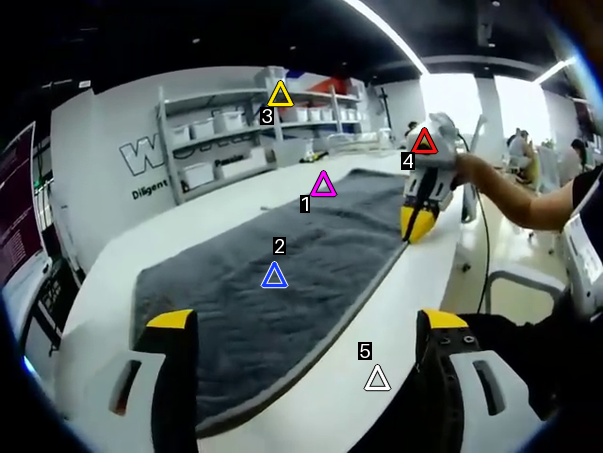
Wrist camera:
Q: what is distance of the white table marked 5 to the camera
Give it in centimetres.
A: The camera depth at the white table marked 5 is 10.4 centimetres.
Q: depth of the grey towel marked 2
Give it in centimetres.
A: From where the picture was taken, the grey towel marked 2 is about 24.1 centimetres away.
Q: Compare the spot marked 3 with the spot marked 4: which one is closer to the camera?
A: Between the spot marked 3 and the spot marked 4, the one that comes first in depth is the spot marked 4.
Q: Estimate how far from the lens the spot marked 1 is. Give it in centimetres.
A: Relative to the camera, the spot marked 1 sits at a depth of 66.8 centimetres.
